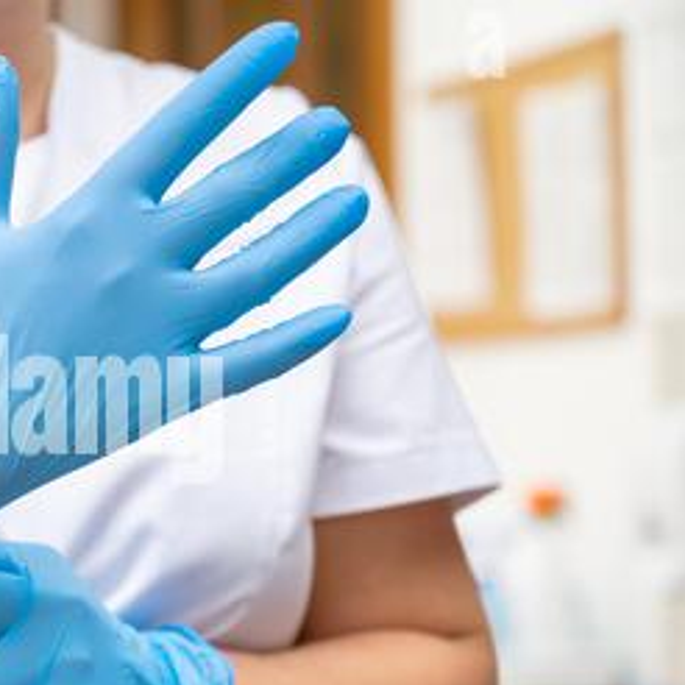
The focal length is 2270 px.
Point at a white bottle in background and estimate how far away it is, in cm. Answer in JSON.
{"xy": [549, 611], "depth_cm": 219.6}
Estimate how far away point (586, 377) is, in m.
2.225
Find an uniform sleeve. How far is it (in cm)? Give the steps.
Position in the image: (394, 391)
Edges: (360, 146), (405, 502)
Size in the image = √((405 - 360)² + (502 - 146)²) = 359 px
Physical size ≈ 17.8 cm
Distance = focal length × physical size / size in the image = 2270 × 17.8 / 359 = 112.6 cm
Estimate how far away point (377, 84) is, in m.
2.243
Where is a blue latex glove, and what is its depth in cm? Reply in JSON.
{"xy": [101, 288], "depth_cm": 95.4}
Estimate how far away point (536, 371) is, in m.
2.274
